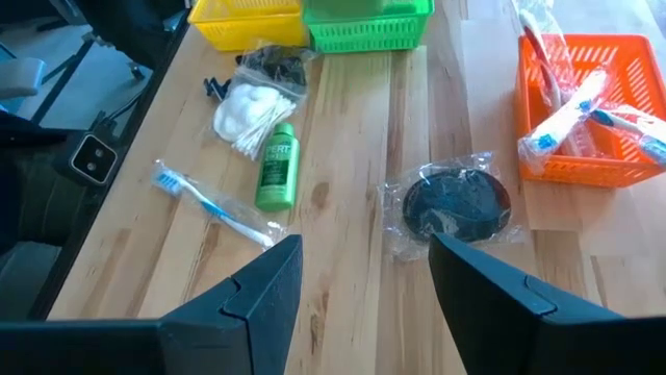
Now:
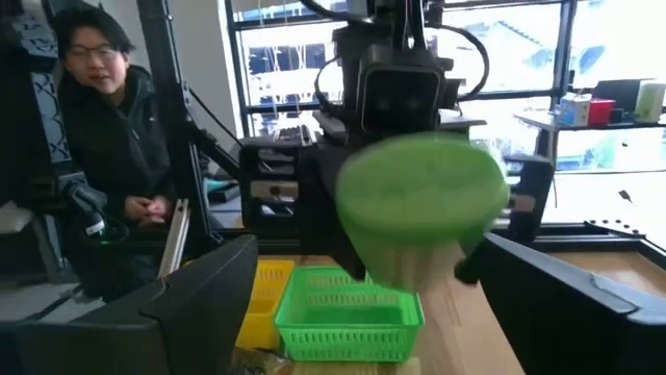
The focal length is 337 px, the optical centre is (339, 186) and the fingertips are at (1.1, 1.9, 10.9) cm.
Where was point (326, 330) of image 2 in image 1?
[348, 24]
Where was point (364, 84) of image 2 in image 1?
out of view
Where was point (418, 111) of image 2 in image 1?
out of view
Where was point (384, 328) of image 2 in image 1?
[398, 18]
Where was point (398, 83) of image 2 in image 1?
out of view
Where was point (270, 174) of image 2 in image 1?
out of view
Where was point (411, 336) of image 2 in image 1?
[421, 24]
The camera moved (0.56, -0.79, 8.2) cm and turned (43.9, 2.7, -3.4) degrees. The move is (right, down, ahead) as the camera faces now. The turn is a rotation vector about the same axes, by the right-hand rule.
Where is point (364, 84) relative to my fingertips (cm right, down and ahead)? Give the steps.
Same point in image 1: out of view, so can't triangulate
Depth by eye ≈ 19.6 cm
Right of the camera = (x - centre x) · depth / focal length = (364 - 339) · 19.6 / 337 = 1.5 cm
Down from the camera = (y - centre y) · depth / focal length = (84 - 186) · 19.6 / 337 = -5.9 cm
Offset = (right, down, depth) - fingertips = (1.5, -5.9, 19.6) - (1.1, 1.9, 10.9) = (0.4, -7.8, 8.7) cm
Between the fingers? no
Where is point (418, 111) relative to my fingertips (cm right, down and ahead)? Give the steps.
Same point in image 1: out of view, so can't triangulate
Depth by eye ≈ 20.7 cm
Right of the camera = (x - centre x) · depth / focal length = (418 - 339) · 20.7 / 337 = 4.9 cm
Down from the camera = (y - centre y) · depth / focal length = (111 - 186) · 20.7 / 337 = -4.6 cm
Offset = (right, down, depth) - fingertips = (4.9, -4.6, 20.7) - (1.1, 1.9, 10.9) = (3.8, -6.5, 9.8) cm
Between the fingers? no
